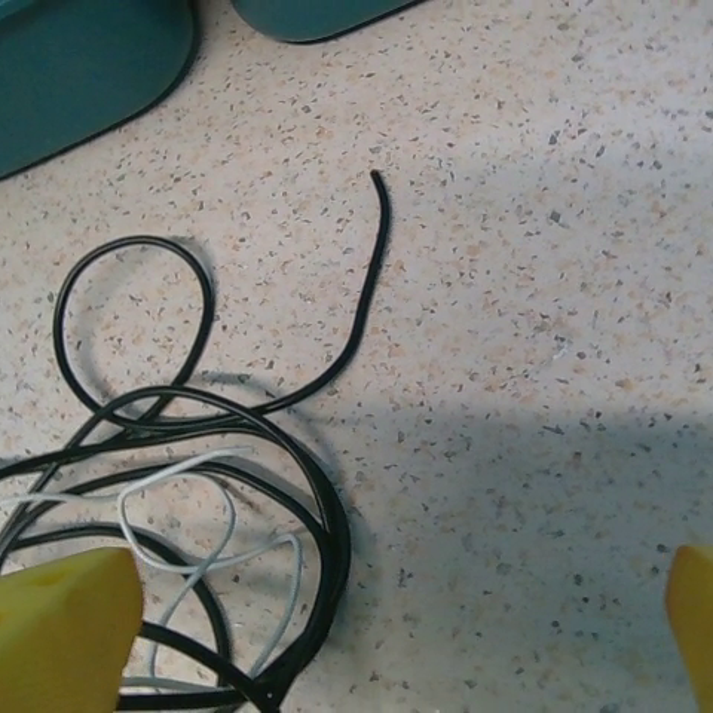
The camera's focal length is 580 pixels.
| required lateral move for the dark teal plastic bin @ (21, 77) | left |
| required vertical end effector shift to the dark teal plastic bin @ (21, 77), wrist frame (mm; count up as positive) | 72 |
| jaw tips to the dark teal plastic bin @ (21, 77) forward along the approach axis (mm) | 169 |
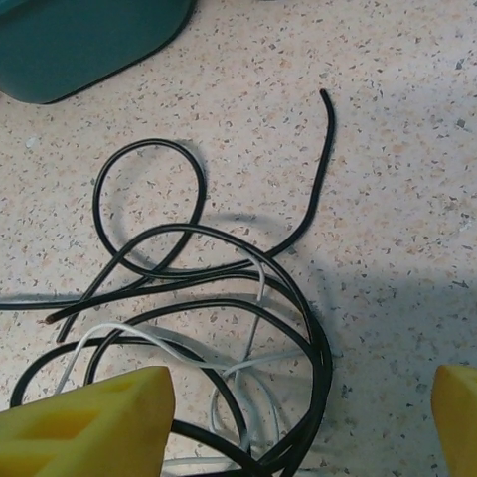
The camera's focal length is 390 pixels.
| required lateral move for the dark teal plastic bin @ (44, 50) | left |
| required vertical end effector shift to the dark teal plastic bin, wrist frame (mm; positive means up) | 73 |
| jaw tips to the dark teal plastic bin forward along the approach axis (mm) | 166 |
